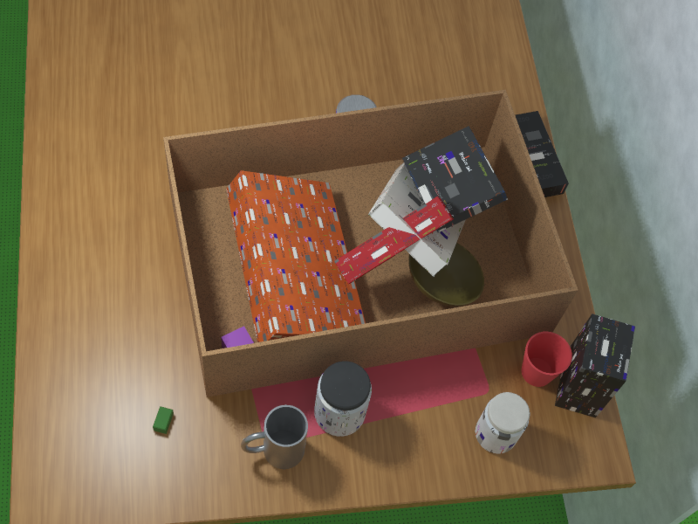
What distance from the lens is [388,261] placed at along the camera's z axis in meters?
1.873

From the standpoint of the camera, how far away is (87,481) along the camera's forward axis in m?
1.649

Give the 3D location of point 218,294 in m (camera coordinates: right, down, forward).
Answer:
(-0.223, 0.056, 1.816)

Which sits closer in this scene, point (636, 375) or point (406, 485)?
point (406, 485)

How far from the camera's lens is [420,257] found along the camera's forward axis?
171.5cm

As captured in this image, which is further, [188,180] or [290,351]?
[188,180]

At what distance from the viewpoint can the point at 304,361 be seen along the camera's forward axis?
1.688 m

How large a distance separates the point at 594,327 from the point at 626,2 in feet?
2.375

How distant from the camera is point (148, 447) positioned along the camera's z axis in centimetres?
168.3

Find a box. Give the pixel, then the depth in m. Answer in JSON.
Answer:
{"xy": [291, 255], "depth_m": 1.746}

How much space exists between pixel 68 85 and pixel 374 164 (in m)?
0.597

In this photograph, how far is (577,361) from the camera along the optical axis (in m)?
1.680

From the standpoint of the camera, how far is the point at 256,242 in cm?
171.9

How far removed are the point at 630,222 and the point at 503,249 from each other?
1.084 ft

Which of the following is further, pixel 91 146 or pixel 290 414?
pixel 91 146

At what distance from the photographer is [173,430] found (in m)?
1.699

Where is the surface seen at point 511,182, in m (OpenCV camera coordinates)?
(0.290, -0.141, 1.890)

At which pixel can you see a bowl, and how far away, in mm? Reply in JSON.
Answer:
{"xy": [451, 279], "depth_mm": 1845}

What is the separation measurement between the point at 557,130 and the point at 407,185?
807 mm
